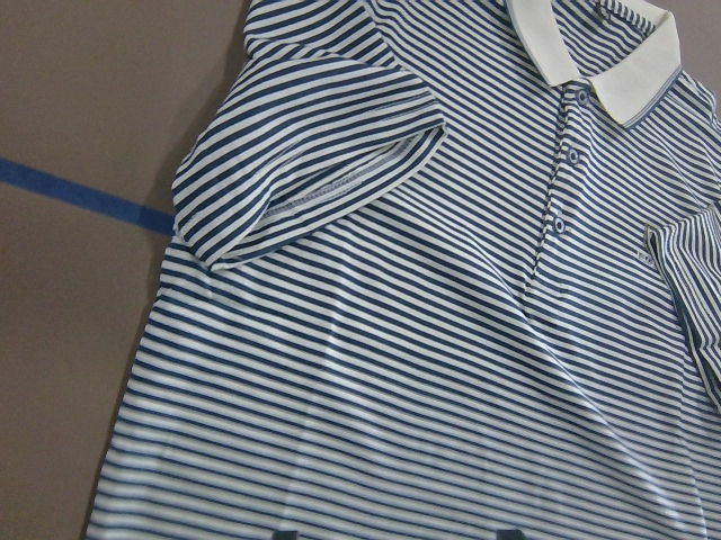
Input: Which is the far one, pixel <181, 23> or pixel <5, 302>?
Output: pixel <181, 23>
Input: Does pixel <377, 161> or pixel <650, 333> sit farther from the camera?
Output: pixel <650, 333>
Input: Is pixel <384, 494> or is pixel <561, 154> the farther one from the camera?
Output: pixel <561, 154>
Input: Checking: how far is pixel <384, 494> from pixel <650, 333>? Answer in meters.
Output: 0.227 m
Input: Depth reading at pixel <267, 88>? Answer in meters.
Output: 0.258 m
Input: Calculate the distance from pixel <377, 161> to pixel <181, 23>. Answer in meters.
Output: 0.120 m
